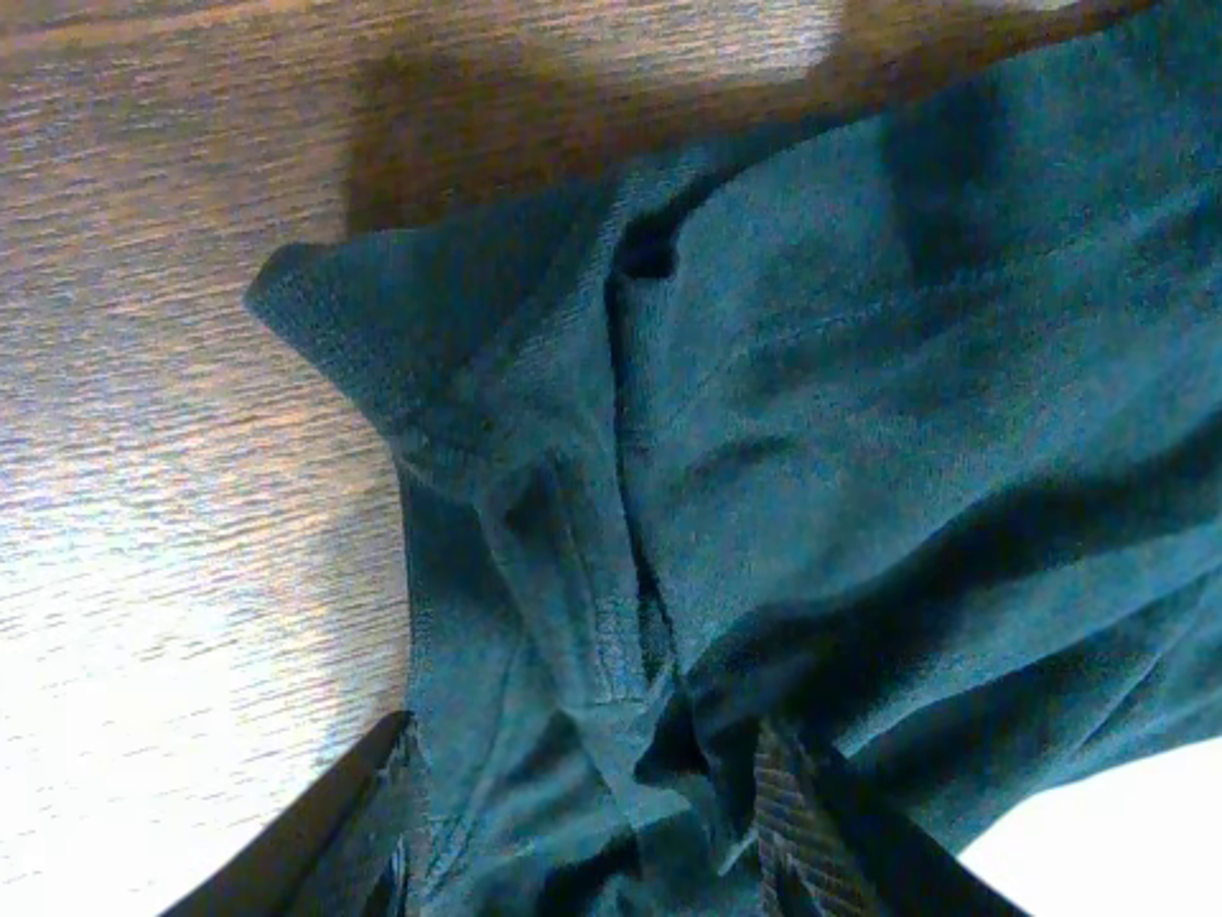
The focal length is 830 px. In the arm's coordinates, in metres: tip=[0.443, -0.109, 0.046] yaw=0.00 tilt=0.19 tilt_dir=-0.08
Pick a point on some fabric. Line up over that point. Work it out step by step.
Fabric: at (887, 408)
Going straight down, the gripper lands at: (541, 547)
Offset right in the picture ≈ 0.060 m
Offset up in the picture ≈ 0.017 m
Picture right, in the arm's axes = (cos(yaw), sin(yaw)) = (cos(0.00), sin(0.00)) = (1.000, 0.000)
Picture up, in the arm's axes = (-sin(yaw), cos(yaw)) = (0.000, 1.000)
Move = offset right × picture right + offset up × picture up = 0.060 × (1.000, 0.000) + 0.017 × (0.000, 1.000) = (0.060, 0.017) m
New position = tip + move = (0.443, -0.109) + (0.060, 0.017) = (0.503, -0.092) m
Length of the move = √(0.060² + 0.017²) = 0.062 m
Lined up before the move (within 0.02 m)? 0.062 ≥ 0.02, so no
